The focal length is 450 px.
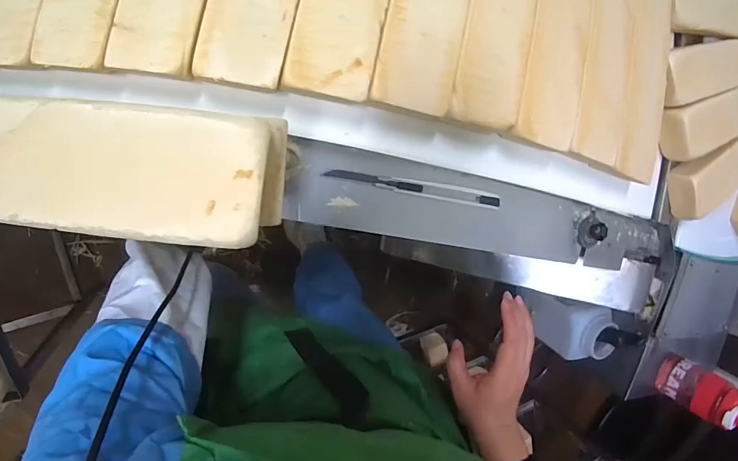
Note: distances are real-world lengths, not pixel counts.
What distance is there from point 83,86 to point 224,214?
25.4 centimetres

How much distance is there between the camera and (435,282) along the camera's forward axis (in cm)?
147.3

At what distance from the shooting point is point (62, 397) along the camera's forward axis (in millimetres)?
236

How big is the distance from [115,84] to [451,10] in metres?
0.325

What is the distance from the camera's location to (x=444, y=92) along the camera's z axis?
39.6 cm

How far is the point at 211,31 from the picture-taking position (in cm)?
33.0

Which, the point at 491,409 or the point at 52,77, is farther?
the point at 491,409

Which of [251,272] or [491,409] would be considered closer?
[491,409]

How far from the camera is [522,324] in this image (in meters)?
0.473

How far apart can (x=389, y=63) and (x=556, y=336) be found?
56.4 cm

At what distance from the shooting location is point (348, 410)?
403 mm

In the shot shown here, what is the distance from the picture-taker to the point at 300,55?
0.357 metres

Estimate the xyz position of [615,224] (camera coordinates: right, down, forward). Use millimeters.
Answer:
(340, -10, 554)

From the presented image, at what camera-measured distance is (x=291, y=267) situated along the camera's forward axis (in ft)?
4.123

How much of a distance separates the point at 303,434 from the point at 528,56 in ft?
1.296

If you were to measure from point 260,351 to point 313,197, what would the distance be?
24.0cm

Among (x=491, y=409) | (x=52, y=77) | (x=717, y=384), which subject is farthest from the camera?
(x=717, y=384)

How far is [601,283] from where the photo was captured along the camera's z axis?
588 millimetres

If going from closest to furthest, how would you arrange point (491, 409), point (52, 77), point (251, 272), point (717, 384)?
point (52, 77) < point (491, 409) < point (717, 384) < point (251, 272)

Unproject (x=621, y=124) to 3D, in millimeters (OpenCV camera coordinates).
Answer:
(300, -126, 461)

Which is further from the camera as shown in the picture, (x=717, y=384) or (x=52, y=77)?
(x=717, y=384)

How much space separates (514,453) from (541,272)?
268 mm

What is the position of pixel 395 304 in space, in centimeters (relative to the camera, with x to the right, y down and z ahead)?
(8.6, 23.9, 145.4)
